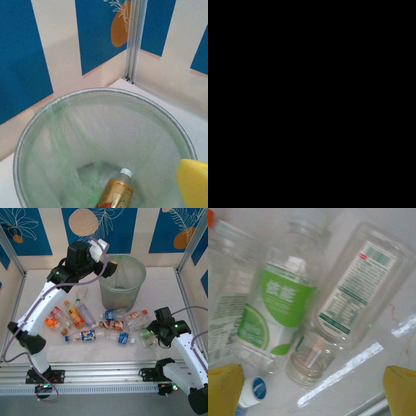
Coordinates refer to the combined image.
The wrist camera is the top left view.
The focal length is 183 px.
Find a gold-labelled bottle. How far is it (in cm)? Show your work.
Location: (117, 194)
Edges: (105, 188), (130, 201)
Size in the image = sqrt((130 - 105)^2 + (201 - 188)^2) = 28 px
True size: about 6.5 cm
Distance from the camera = focal length * true size / size in the image = 183 * 6.5 / 28 = 42.5 cm
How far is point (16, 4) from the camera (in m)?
0.384
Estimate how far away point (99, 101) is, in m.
0.383
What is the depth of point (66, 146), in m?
0.417
